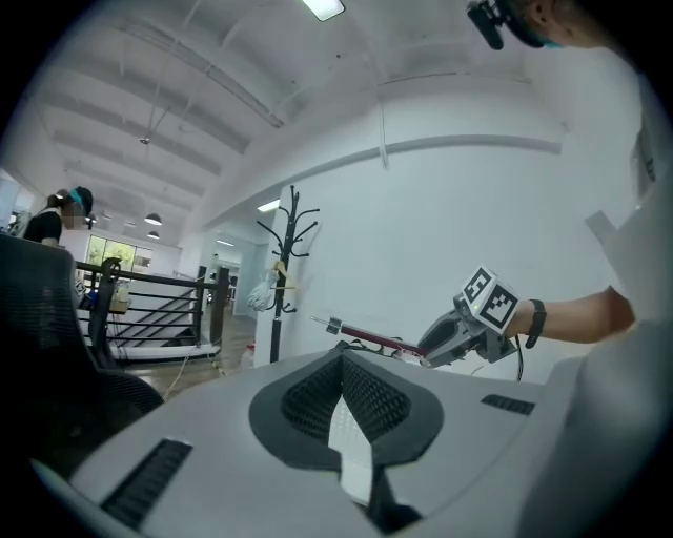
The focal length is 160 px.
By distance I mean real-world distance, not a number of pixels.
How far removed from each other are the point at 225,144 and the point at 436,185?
3372 mm

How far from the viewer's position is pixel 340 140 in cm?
109.7

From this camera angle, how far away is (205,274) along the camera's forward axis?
2652 millimetres

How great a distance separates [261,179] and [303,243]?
3.977ft

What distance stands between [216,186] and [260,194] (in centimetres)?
240.5

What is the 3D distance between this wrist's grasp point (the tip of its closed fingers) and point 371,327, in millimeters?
762

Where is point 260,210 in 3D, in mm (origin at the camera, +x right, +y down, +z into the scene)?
(-1727, -1315, 3133)

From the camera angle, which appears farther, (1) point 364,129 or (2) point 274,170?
(2) point 274,170

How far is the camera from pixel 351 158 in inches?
40.81

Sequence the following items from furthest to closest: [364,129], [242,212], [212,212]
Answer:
[212,212] > [242,212] > [364,129]

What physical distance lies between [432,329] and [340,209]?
945 mm

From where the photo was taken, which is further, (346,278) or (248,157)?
(248,157)

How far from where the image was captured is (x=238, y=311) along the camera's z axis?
4122 mm

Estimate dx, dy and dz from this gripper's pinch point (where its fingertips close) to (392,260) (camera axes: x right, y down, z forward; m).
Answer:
(0.275, -0.111, 0.710)

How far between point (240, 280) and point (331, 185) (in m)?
4.163

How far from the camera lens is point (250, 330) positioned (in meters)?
3.201

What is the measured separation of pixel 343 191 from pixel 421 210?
0.549m

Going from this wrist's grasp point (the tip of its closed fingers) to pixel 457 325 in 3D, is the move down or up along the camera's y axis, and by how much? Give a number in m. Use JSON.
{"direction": "down", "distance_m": 0.041}

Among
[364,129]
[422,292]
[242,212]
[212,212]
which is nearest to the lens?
[422,292]

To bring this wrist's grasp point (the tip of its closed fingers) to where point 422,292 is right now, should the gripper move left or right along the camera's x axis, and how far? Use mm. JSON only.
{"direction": "right", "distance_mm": 397}

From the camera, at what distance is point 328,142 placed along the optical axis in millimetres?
1163

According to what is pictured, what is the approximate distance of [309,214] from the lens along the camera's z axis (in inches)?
45.97

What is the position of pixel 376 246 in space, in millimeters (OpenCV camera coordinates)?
(210, -138, 874)

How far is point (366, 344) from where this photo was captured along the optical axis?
0.791 metres

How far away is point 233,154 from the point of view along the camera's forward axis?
7.899 ft

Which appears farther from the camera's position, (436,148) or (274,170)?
(274,170)

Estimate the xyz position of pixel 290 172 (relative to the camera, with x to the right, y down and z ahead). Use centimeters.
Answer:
(-46.2, -93.1, 133.1)
